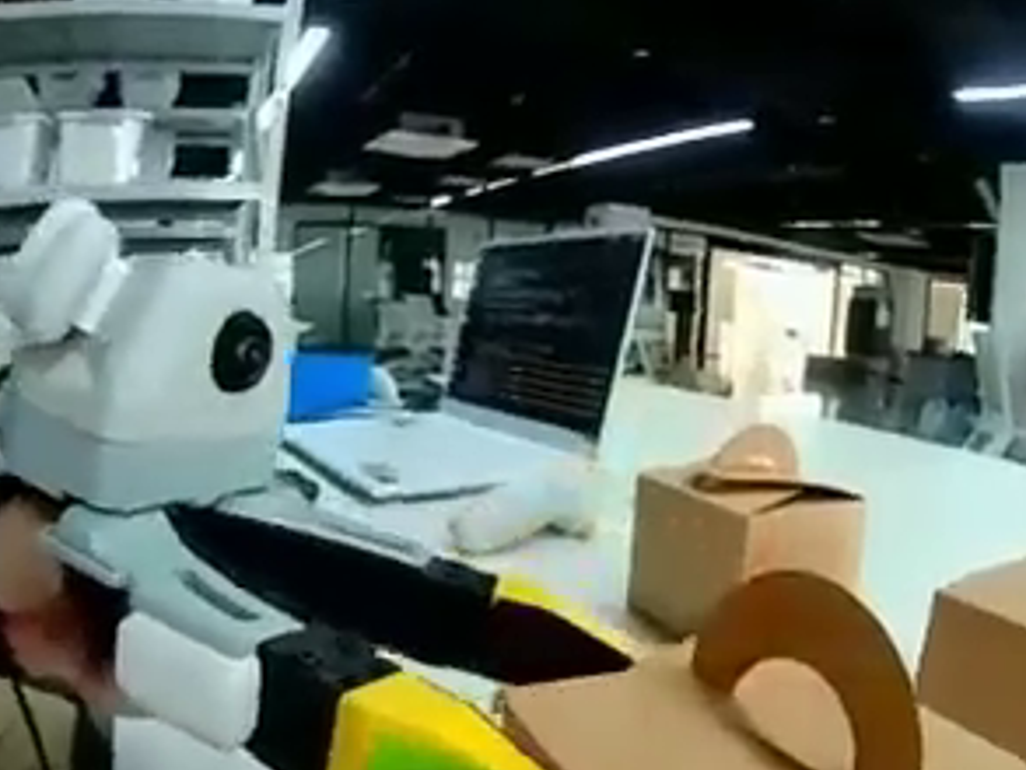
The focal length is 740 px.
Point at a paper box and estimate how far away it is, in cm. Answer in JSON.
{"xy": [723, 519], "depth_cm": 35.8}
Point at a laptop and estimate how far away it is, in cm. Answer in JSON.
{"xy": [544, 334], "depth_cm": 83.2}
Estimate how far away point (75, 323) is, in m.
0.151
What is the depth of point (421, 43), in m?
3.776
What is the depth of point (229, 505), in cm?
19.3
